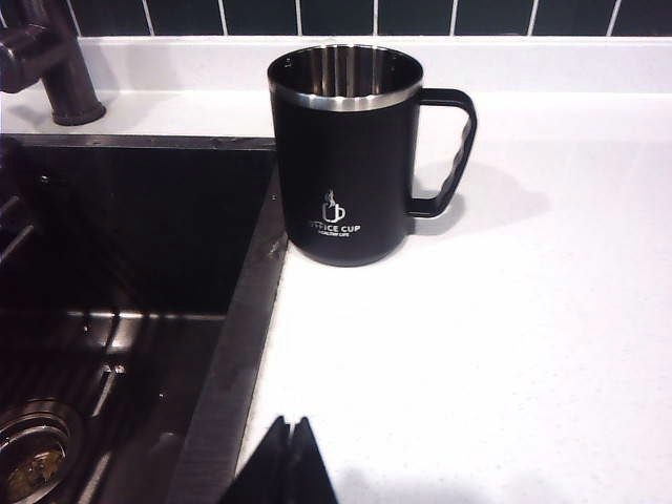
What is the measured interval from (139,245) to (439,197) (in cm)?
31.9

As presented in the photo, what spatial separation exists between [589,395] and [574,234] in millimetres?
130

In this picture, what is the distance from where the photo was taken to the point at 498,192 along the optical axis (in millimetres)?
365

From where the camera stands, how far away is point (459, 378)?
0.772 feet

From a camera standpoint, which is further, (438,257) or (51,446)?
(51,446)

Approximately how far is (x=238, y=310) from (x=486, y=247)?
0.164 metres

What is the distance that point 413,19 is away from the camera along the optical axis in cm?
47.9

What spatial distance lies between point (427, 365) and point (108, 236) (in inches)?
14.47

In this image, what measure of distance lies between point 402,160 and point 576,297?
0.128m

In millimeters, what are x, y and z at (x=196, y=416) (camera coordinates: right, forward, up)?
(-66, 217, -75)

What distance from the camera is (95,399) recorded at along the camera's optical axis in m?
0.467

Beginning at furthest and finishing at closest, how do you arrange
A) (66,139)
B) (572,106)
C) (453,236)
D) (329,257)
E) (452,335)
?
(572,106)
(66,139)
(453,236)
(329,257)
(452,335)

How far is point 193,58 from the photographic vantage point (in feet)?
1.649

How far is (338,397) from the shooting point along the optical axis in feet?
0.749

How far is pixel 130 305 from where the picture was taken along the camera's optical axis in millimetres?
531

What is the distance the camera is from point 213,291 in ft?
1.680

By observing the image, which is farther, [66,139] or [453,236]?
[66,139]

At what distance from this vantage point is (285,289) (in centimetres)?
28.7

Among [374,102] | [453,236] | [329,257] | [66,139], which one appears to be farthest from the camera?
[66,139]

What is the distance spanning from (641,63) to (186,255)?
499 mm

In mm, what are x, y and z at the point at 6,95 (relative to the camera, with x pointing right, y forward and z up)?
(-363, 516, 168)

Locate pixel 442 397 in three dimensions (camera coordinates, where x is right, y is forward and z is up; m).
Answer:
(0.048, 0.227, -0.070)
